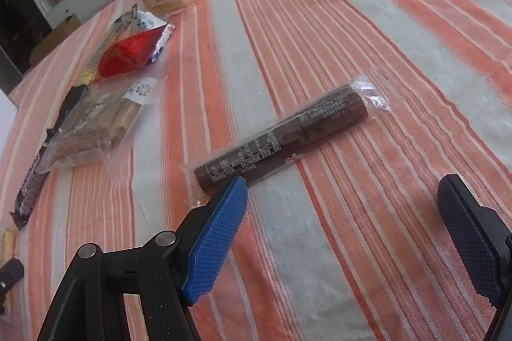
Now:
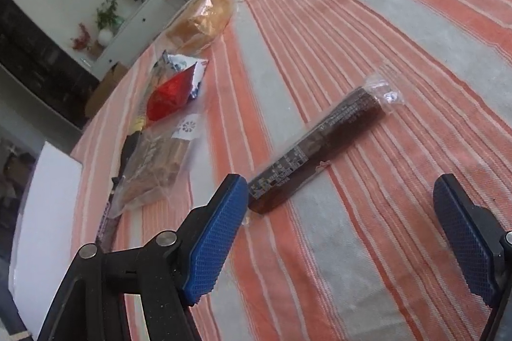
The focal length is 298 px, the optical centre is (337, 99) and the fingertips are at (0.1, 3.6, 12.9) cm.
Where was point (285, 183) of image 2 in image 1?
[250, 170]
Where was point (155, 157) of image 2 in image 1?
[99, 115]
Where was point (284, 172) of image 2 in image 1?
[252, 158]
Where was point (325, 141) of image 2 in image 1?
[302, 133]
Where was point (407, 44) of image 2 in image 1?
[397, 56]
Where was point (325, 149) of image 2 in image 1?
[299, 142]
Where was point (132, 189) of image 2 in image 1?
[67, 146]
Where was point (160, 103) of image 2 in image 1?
[117, 58]
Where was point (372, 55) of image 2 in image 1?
[359, 58]
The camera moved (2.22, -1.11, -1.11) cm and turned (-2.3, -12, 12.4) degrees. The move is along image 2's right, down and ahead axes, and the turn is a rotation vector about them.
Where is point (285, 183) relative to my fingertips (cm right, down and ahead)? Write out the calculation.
In image 1: (250, 170)
Lens distortion: small
Corrected for the turn = (250, 170) rotated by (2.3, 12, -12.4) degrees = (330, 165)
Shift in x = 330 - 285 = 45 px
Pixels from centre = 330 - 337 = -7 px
Depth = (focal length * move right - pixels from centre * move ahead) / shift = (298 * 2.22 - (-7) * (-1.11)) / 45 = (661.56 - 7.77) / 45 = 653.79 / 45 = 14.5 cm
Right of the camera ≈ -2.6 cm
Down from the camera ≈ 4.3 cm
From the fingertips = (right, down, depth) - fingertips = (-2.6, 4.3, 14.5) - (0.1, 3.6, 12.9) = (-2.7, 0.7, 1.6) cm
Is that point where the fingertips would close? maybe
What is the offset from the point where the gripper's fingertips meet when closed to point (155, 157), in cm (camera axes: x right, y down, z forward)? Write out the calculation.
In image 1: (99, 115)
Lens distortion: too large to triangulate
Estimated depth ≈ 21.5 cm
Right of the camera ≈ -15.6 cm
Down from the camera ≈ 5.0 cm
From the fingertips = (right, down, depth) - fingertips = (-15.6, 5.0, 21.5) - (0.1, 3.6, 12.9) = (-15.7, 1.4, 8.6) cm
Is that point where the fingertips would close? no
